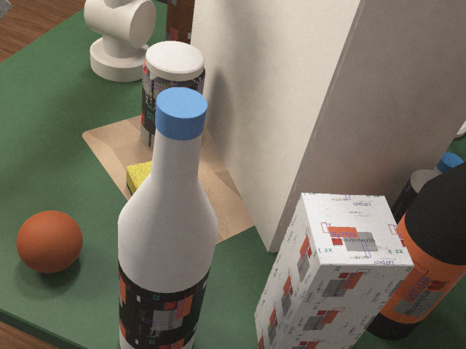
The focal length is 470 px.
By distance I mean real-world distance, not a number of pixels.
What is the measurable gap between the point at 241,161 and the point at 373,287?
29.7 cm

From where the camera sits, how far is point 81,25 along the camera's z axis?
0.889 meters

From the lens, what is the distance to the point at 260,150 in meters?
0.563

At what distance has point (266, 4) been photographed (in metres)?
0.497

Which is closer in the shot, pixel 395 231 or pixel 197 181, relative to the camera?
pixel 197 181

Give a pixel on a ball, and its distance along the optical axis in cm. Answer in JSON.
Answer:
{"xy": [49, 241], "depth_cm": 47.6}

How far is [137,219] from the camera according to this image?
1.070ft

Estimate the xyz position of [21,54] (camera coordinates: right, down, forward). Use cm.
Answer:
(-35.6, -20.2, 79.1)

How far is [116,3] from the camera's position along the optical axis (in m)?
0.704

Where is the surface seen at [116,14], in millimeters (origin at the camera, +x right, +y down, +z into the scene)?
(-176, -242, 709)

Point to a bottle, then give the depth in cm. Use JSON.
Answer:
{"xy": [167, 233], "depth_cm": 32.1}

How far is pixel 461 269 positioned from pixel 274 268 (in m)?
0.170

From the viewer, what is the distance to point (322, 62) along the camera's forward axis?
41.4 centimetres

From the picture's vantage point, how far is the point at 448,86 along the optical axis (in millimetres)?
469

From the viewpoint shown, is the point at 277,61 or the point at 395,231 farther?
the point at 277,61

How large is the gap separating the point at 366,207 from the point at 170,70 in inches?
12.42

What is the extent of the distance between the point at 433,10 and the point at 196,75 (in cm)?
30.1

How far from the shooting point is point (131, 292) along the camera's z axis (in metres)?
0.370

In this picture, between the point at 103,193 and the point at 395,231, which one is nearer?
the point at 395,231
